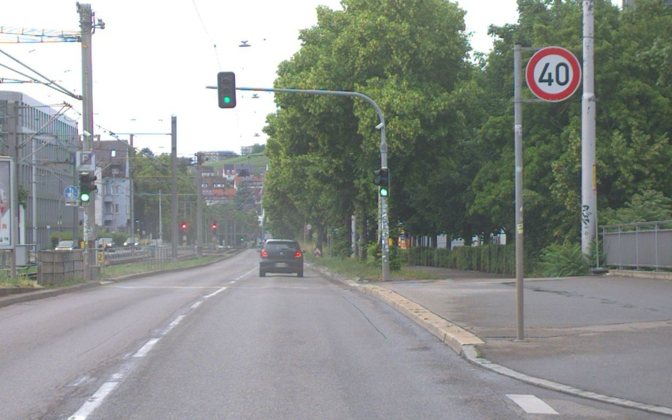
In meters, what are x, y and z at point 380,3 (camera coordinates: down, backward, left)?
(-6.81, -61.82, -1.47)

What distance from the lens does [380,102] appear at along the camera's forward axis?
58221mm

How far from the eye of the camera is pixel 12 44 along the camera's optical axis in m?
54.8

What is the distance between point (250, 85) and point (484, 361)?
114 ft

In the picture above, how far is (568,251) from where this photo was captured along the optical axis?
174ft

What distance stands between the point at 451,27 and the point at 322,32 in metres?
4.42

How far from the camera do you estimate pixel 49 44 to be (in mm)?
54651

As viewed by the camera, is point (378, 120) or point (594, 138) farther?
point (378, 120)

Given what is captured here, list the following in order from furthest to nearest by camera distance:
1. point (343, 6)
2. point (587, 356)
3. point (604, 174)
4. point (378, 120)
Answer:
point (343, 6)
point (378, 120)
point (604, 174)
point (587, 356)

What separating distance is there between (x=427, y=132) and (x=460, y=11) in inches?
300

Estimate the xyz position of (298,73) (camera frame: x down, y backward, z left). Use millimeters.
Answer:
(-4568, -62877, 1263)

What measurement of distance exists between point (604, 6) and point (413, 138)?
8.09 meters

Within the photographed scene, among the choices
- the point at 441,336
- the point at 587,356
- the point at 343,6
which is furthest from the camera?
the point at 343,6

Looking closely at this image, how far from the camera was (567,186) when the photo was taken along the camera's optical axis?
5463cm

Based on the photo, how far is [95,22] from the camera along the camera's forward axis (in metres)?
54.5

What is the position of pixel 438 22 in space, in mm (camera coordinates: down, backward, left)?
(-6177, -61984, -3388)

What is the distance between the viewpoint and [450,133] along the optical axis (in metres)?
59.2

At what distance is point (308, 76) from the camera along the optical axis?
62847 millimetres

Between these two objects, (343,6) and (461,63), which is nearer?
(461,63)

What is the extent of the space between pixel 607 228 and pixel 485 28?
41.2 ft

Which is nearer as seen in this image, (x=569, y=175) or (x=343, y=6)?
(x=569, y=175)

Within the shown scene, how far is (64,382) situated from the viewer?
646 inches

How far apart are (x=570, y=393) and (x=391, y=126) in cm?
4192
